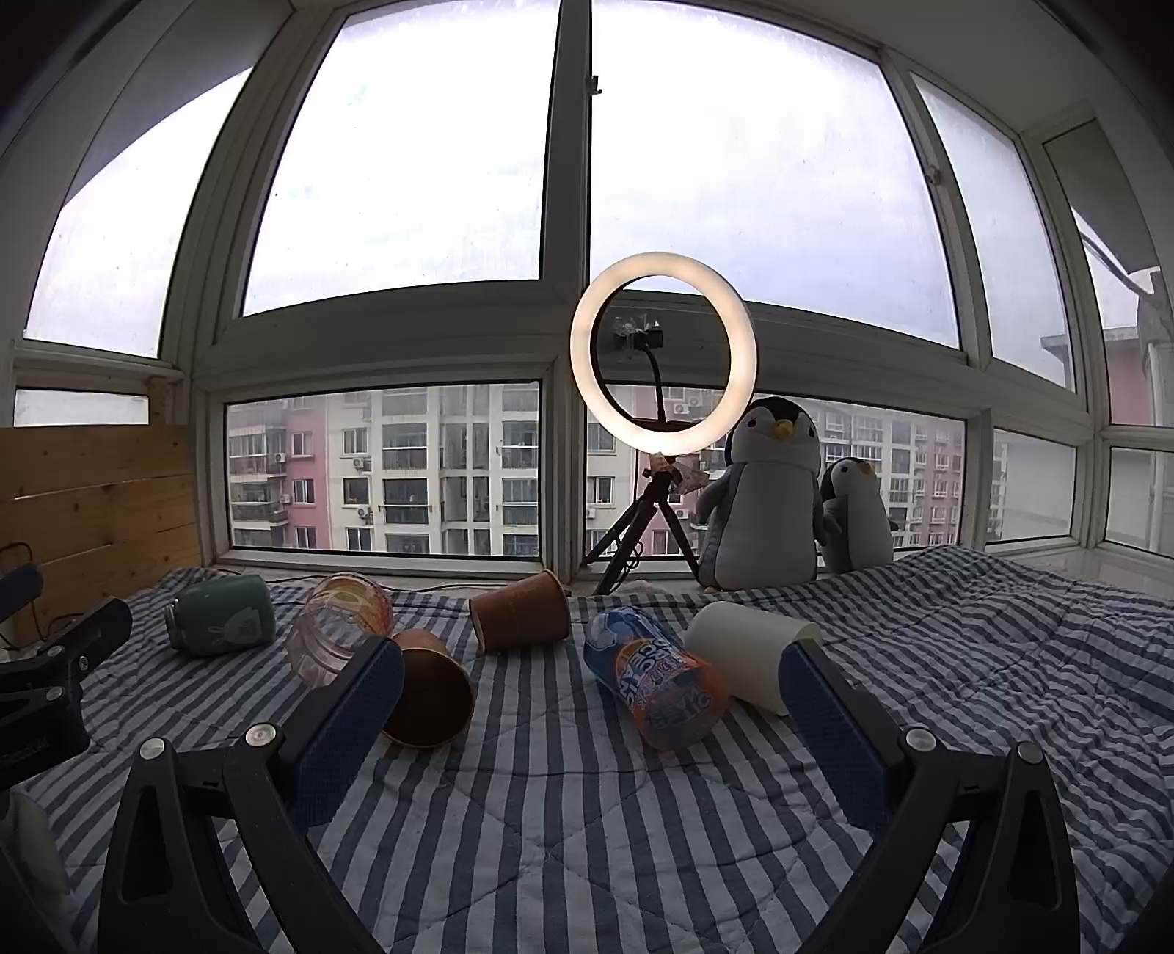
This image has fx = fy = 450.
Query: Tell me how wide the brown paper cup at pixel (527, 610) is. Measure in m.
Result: 0.062 m
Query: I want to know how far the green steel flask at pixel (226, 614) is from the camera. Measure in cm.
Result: 33.5 cm
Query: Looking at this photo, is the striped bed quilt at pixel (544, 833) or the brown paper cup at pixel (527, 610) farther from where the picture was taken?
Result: the brown paper cup
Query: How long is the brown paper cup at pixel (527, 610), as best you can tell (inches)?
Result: 3.7 in
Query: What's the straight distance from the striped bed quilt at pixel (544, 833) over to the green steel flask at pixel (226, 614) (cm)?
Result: 37.0 cm
